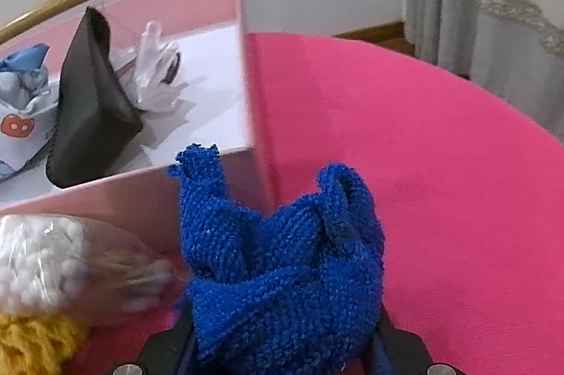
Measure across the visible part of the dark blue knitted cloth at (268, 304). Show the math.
Real size ≈ 4.7 cm
Endpoints: (192, 314), (382, 290)
Apparent size = √((382 - 192)² + (314 - 290)²) = 192 px
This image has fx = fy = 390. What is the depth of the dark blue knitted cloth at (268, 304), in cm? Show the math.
Depth = focal length × real size / apparent size = 390 × 4.7 / 192 = 9.5 cm
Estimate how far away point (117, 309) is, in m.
0.136
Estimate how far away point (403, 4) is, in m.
1.552
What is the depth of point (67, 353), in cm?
12.4
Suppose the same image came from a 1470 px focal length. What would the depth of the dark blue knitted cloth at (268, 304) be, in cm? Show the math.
Depth = focal length × real size / apparent size = 1470 × 4.7 / 192 = 36.0 cm
